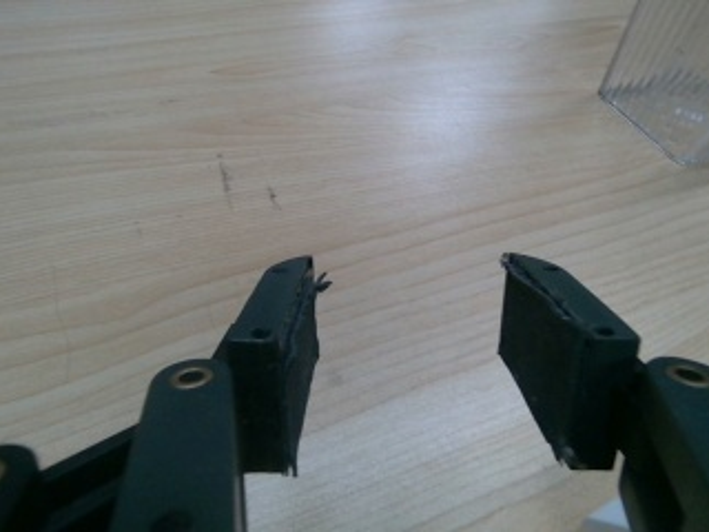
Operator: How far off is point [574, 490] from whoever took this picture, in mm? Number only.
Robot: 162
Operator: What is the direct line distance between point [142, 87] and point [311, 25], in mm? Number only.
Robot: 132
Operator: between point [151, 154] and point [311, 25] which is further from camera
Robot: point [311, 25]
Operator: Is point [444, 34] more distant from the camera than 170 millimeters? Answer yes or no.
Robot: yes
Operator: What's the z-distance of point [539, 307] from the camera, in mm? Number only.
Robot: 87
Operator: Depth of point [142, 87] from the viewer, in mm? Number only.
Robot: 287
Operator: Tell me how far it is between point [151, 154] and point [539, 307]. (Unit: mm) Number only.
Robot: 225
